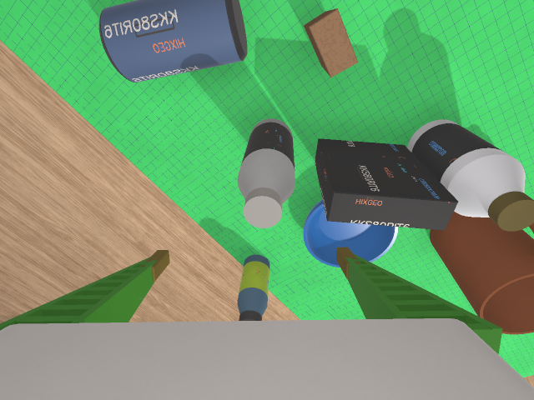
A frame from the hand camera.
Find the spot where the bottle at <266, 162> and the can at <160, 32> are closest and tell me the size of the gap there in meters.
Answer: 0.070m.
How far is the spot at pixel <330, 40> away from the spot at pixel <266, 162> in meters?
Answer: 0.110m.
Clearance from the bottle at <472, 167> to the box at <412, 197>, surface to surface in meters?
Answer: 0.005m.
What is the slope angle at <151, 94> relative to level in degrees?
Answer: 0 deg.
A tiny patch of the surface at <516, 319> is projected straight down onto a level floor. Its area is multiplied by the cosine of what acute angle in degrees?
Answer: 90 deg.
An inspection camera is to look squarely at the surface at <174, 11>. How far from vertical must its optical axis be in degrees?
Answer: 30 deg.
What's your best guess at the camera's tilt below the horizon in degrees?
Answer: 58 deg.
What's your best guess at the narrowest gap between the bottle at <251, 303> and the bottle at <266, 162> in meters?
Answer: 0.164m.
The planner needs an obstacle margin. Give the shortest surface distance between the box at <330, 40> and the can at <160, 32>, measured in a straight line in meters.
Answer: 0.059m.
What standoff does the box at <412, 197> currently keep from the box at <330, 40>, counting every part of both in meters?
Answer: 0.082m.
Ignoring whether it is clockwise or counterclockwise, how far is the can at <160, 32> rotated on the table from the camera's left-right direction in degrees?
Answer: 11 deg.
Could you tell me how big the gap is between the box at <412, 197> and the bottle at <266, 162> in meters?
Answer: 0.031m.
